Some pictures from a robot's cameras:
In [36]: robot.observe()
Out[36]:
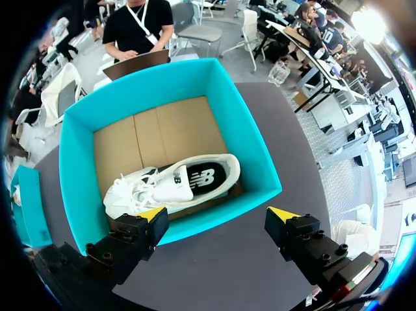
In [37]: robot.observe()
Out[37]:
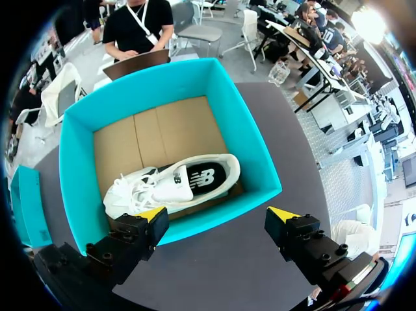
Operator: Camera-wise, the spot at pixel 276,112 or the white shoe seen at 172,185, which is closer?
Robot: Depth-wise, of the spot at pixel 276,112 and the white shoe seen at 172,185, the nearer is the white shoe seen at 172,185.
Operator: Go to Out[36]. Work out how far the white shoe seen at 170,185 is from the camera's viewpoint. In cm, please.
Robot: The depth of the white shoe seen at 170,185 is 19.9cm.
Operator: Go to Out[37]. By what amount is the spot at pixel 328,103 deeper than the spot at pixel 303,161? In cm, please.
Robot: The spot at pixel 328,103 sits deeper in the scene than the spot at pixel 303,161, by 88.0cm.
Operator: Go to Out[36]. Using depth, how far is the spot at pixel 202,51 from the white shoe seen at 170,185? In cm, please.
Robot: The straight-line distance between the spot at pixel 202,51 and the white shoe seen at 170,185 is 202.9cm.
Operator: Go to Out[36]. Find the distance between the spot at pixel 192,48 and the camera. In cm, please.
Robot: Along the camera's viewing axis, the spot at pixel 192,48 is 146.7cm out.
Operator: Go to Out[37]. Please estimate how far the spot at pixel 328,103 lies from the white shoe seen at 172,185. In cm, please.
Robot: A straight line from the spot at pixel 328,103 to the white shoe seen at 172,185 would be 206.1cm long.
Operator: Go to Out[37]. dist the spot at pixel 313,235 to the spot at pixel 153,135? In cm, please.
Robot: The estimated distance from the spot at pixel 153,135 to the spot at pixel 313,235 is 34.5cm.
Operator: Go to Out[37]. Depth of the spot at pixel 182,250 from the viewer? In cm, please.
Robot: The z-distance from the camera to the spot at pixel 182,250 is 26.2cm.
